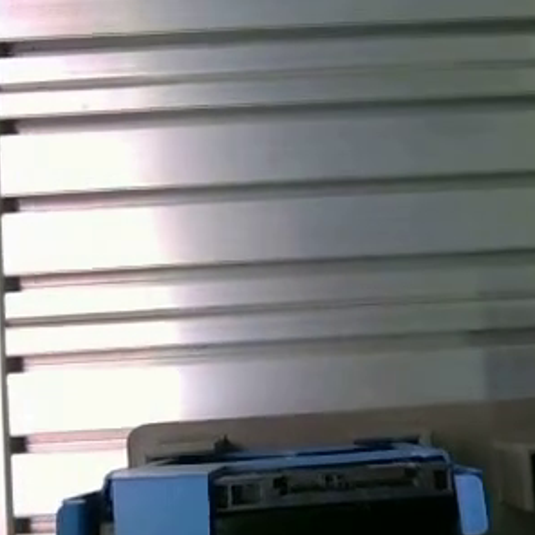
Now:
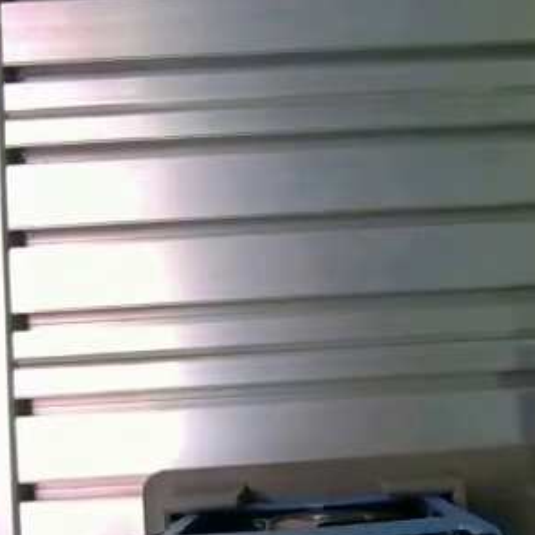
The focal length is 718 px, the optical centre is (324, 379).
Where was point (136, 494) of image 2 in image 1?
[121, 447]
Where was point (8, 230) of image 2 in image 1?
[0, 197]
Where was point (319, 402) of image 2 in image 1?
[294, 359]
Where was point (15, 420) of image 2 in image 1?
[6, 376]
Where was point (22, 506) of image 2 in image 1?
[13, 458]
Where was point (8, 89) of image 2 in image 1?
[0, 63]
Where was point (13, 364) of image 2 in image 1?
[5, 323]
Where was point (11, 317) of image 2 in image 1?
[4, 279]
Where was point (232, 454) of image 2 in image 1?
[213, 409]
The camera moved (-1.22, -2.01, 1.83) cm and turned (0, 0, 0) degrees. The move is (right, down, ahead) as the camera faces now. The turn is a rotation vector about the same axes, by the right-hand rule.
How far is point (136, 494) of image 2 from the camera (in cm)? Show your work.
Same point in image 1: (121, 447)
Lens distortion: small
Corrected for the turn = (121, 447) rotated by (0, 0, 0) degrees = (121, 447)
Shift in y = 447 - 494 = -47 px
Pixels from centre = 447 - 379 = 68 px
Depth = (focal length × move down - pixels from centre × move ahead) / shift = (718 × (-2.01) - 68 × 1.83) / (-47) = (-1443.18 - 124.44) / (-47) = -1567.62 / (-47) = 33.4 cm
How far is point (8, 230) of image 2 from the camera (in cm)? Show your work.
Same point in image 1: (0, 197)
Lens distortion: small
Corrected for the turn = (0, 197) rotated by (0, 0, 0) degrees = (0, 197)
Shift in y = 197 - 230 = -33 px
Pixels from centre = 197 - 379 = -182 px
Depth = (focal length × move down - pixels from centre × move ahead) / shift = (718 × (-2.01) - (-182) × 1.83) / (-33) = (-1443.18 - (-333.06)) / (-33) = -1110.12 / (-33) = 33.6 cm
